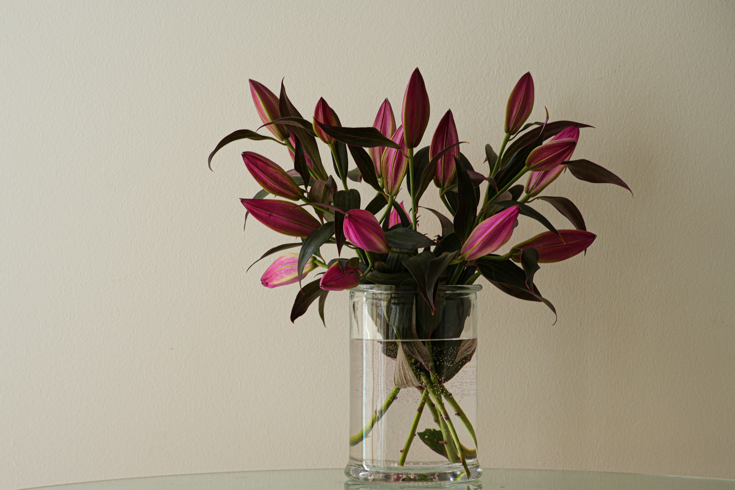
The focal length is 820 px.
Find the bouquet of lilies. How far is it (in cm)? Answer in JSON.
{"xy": [414, 168], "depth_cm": 93.0}
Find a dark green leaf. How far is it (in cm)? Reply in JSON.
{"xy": [535, 135], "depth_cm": 94.9}
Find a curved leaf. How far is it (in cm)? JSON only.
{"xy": [358, 136], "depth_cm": 81.8}
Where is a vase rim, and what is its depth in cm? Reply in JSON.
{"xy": [414, 289], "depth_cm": 86.5}
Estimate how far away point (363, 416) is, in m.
0.89
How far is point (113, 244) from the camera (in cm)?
118.2
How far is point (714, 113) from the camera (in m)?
1.13
